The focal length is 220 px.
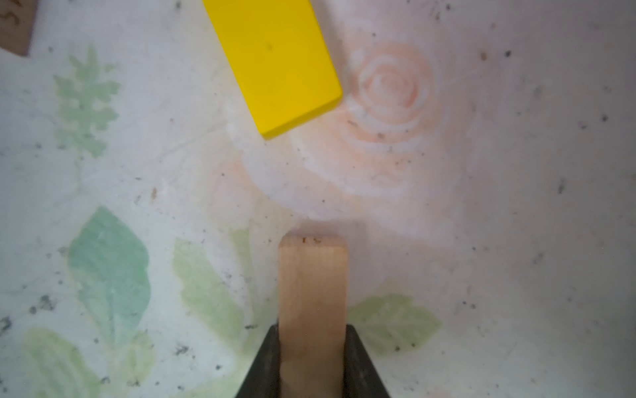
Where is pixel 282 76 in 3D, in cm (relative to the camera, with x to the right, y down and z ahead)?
(-0.9, -3.9, 7.0)

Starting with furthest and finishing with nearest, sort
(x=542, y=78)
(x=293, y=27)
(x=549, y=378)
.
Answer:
(x=549, y=378)
(x=542, y=78)
(x=293, y=27)

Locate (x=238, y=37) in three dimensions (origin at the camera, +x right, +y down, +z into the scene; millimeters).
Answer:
(-22, -49, 68)

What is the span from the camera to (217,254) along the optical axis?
9.1 centimetres

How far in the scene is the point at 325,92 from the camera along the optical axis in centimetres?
7.1

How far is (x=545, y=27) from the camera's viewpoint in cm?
8.7

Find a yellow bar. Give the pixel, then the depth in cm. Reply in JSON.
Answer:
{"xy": [275, 62], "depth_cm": 6.9}

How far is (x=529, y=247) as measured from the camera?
3.94 inches

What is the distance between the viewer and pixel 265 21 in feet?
0.222

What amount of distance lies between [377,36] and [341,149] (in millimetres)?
41

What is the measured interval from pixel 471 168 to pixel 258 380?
107mm

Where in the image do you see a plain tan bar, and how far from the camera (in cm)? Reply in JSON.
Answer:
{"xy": [312, 293], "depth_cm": 7.9}

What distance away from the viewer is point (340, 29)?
83mm

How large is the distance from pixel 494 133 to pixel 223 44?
0.107 metres

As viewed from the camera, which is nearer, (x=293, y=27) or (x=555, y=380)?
(x=293, y=27)

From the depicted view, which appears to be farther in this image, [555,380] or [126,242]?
[555,380]

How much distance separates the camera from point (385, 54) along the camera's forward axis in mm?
85

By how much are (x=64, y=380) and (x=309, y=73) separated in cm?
15.3

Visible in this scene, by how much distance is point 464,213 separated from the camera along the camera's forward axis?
0.096 m
